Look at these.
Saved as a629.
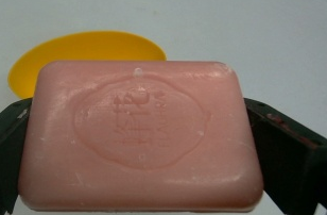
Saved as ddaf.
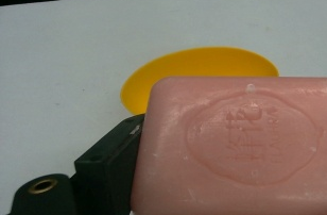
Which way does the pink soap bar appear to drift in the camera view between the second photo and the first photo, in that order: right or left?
left
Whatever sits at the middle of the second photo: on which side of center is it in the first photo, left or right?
left
